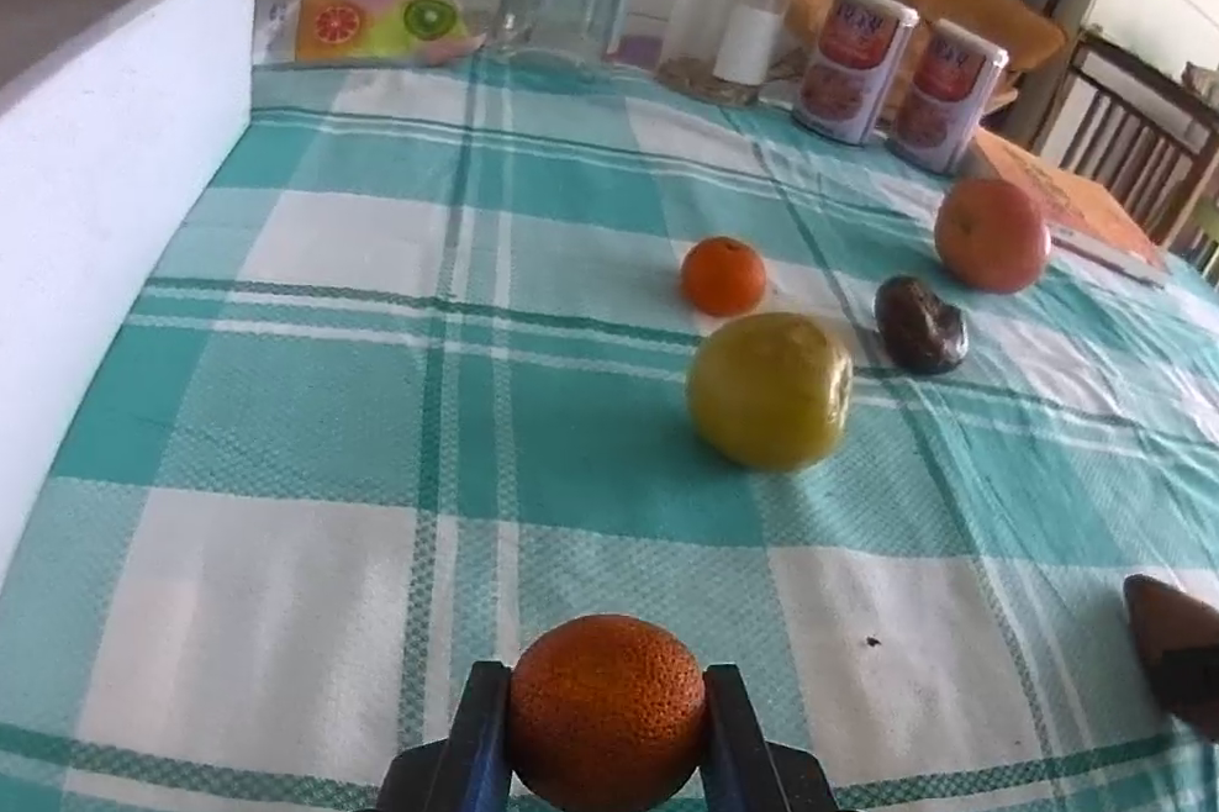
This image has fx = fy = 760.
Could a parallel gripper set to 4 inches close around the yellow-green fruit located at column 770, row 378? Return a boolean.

true

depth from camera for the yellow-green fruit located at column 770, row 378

Approximately 21.1 centimeters.

